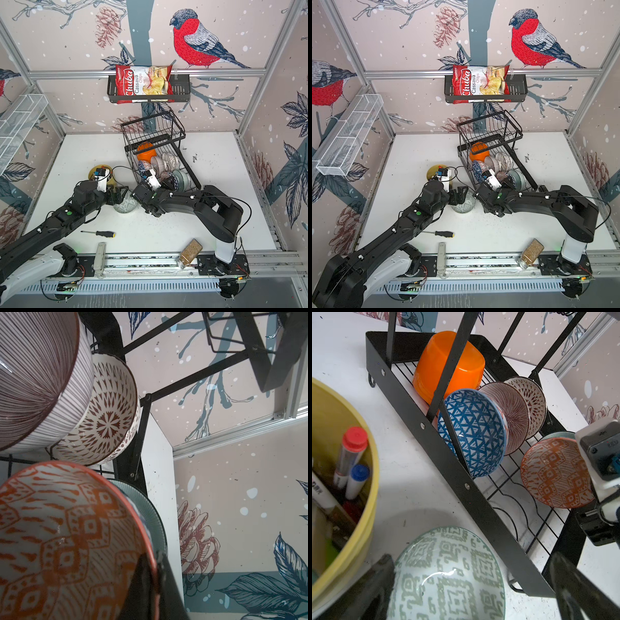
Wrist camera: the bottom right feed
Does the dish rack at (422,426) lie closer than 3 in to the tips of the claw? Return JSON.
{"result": false}
